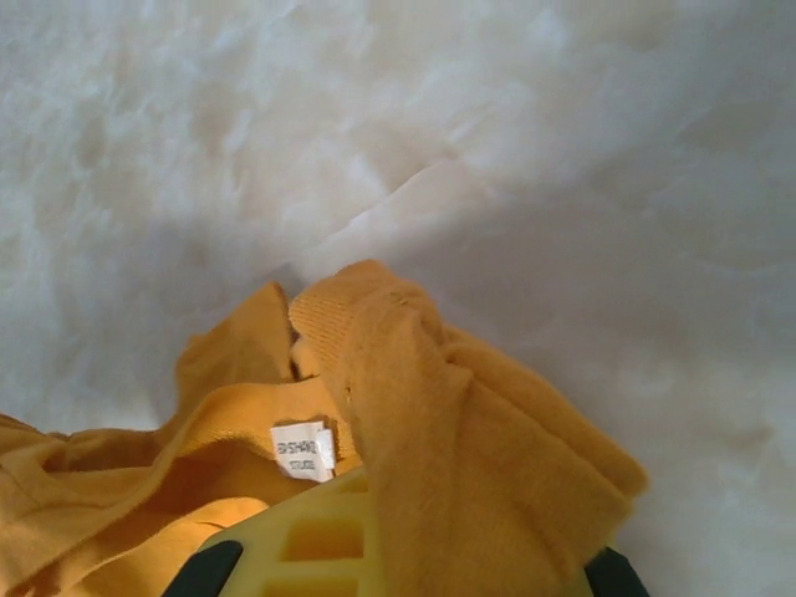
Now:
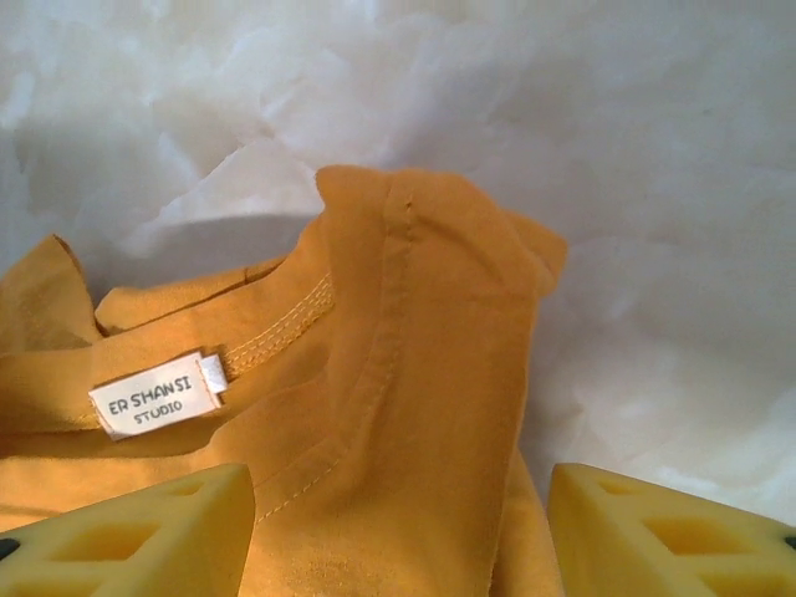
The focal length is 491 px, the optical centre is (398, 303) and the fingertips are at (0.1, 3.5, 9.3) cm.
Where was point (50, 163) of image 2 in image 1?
[259, 181]
